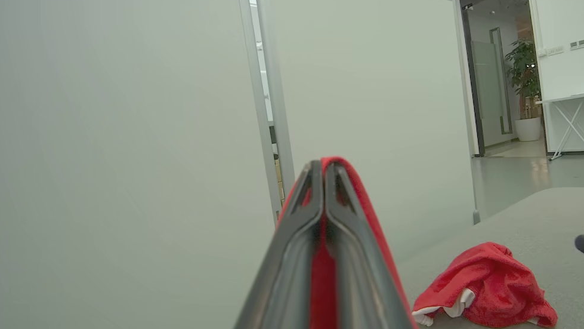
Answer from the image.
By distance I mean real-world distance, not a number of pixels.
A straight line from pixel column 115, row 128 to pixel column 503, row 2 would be 553cm long.
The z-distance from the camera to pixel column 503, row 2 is 406cm.
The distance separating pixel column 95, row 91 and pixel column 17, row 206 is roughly 26cm.
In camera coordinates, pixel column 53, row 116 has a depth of 59cm.
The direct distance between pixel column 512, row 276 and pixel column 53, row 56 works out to 90cm.
